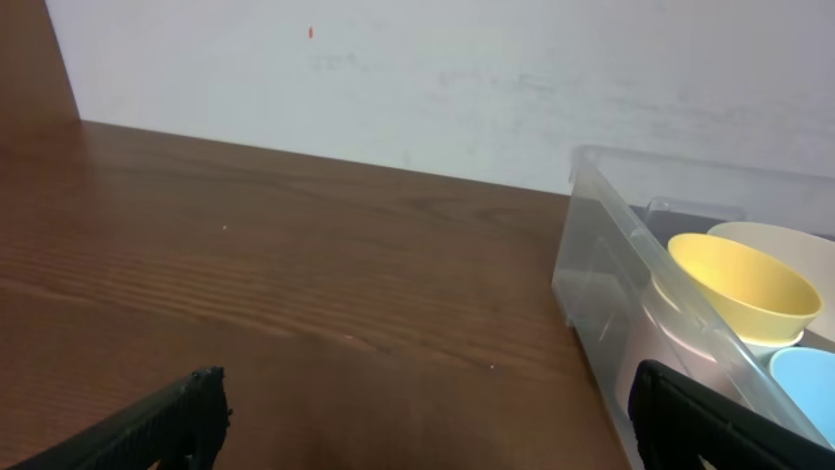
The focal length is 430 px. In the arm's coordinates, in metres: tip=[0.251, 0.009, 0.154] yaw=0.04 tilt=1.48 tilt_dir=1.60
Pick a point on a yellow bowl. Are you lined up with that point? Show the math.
Yellow bowl: pixel (766, 293)
Spot straight below the gripper: below the picture
Gap right in the picture ≈ 0.205 m
Gap up in the picture ≈ 0.122 m
Picture right, in the arm's axes = (cos(yaw), sin(yaw)) = (cos(0.04), sin(0.04)) = (0.999, 0.040)
Picture up, in the arm's axes = (-sin(yaw), cos(yaw)) = (-0.040, 0.999)
Move = gap right * picture right + gap up * picture up = 0.205 * (0.999, 0.040) + 0.122 * (-0.040, 0.999) = (0.200, 0.130) m
Target = tip + move = (0.251, 0.009) + (0.200, 0.130) = (0.451, 0.139) m
Length of the move = sqrt(0.200^2 + 0.130^2) = 0.239 m
Lined up (within 0.02 m)? 0.239 >= 0.02, so no
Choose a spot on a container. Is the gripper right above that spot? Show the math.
Container: pixel (647, 197)
Spot straight below the gripper: below the picture
Gap right in the picture ≈ 0.218 m
Gap up in the picture ≈ 0.282 m
Picture right, in the arm's axes = (cos(yaw), sin(yaw)) = (cos(0.04), sin(0.04)) = (0.999, 0.040)
Picture up, in the arm's axes = (-sin(yaw), cos(yaw)) = (-0.040, 0.999)
Move = gap right * picture right + gap up * picture up = 0.218 * (0.999, 0.040) + 0.282 * (-0.040, 0.999) = (0.207, 0.290) m
Target = tip + move = (0.251, 0.009) + (0.207, 0.290) = (0.458, 0.299) m
Length of the move = sqrt(0.207^2 + 0.290^2) = 0.356 m
Lined up (within 0.02 m)? 0.356 >= 0.02, so no
